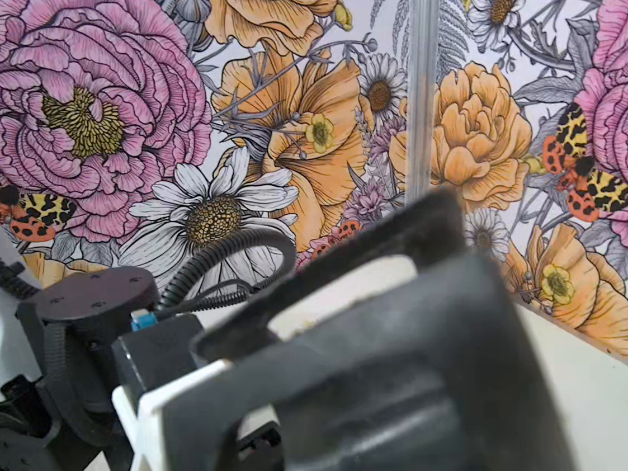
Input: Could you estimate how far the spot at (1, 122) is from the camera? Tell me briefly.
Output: 22.2 in, roughly.
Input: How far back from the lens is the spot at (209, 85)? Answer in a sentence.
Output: I'd estimate 25.5 in.
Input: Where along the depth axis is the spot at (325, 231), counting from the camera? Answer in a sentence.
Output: I'd say 31.3 in.
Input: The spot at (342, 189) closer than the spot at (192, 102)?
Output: No
